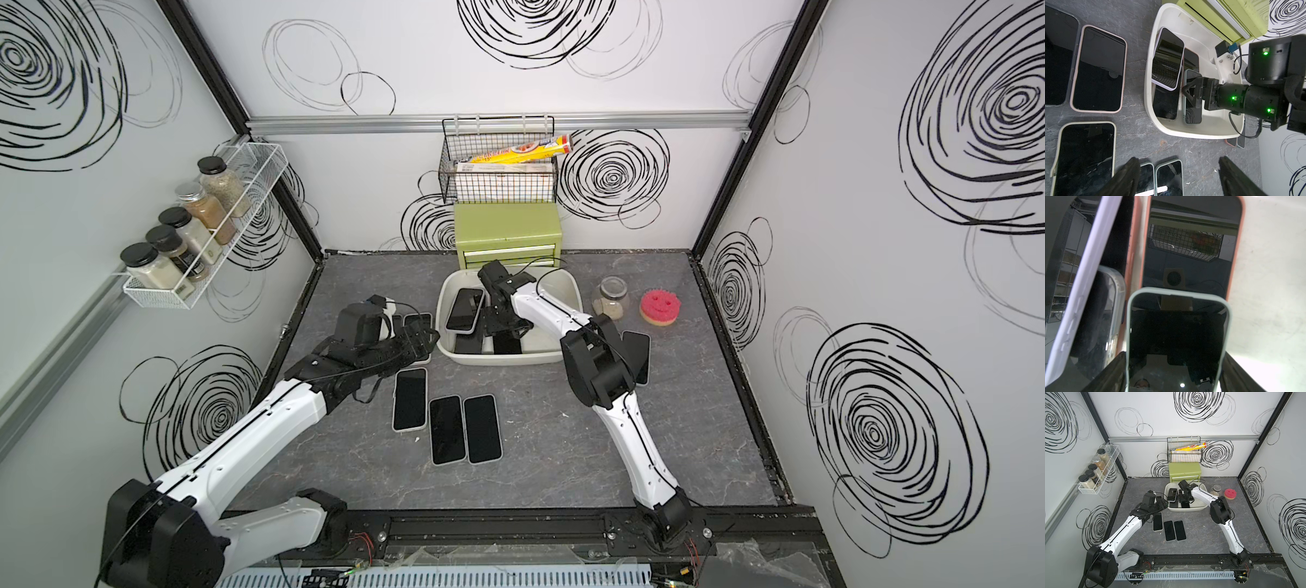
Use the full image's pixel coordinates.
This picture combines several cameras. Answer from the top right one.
axial distance tip to the mint-cased phone located at 1192,113 (cm) = 20
